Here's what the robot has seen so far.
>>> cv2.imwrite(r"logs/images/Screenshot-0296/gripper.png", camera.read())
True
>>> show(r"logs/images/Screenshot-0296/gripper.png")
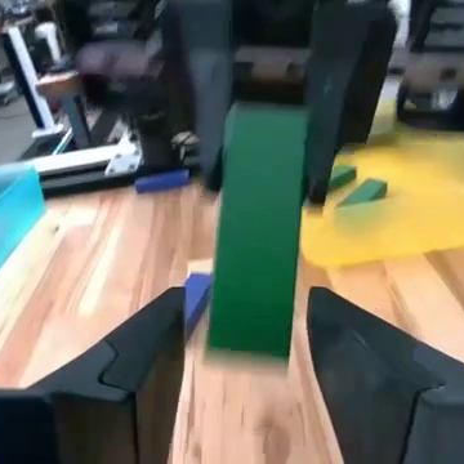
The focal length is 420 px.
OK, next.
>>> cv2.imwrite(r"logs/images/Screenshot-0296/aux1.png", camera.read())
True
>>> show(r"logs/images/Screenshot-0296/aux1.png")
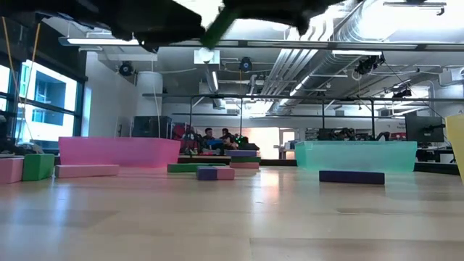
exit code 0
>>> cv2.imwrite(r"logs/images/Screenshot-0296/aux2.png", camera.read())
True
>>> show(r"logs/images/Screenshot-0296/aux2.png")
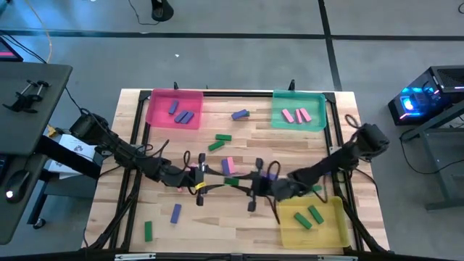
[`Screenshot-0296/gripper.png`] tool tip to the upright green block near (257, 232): 2.0 cm
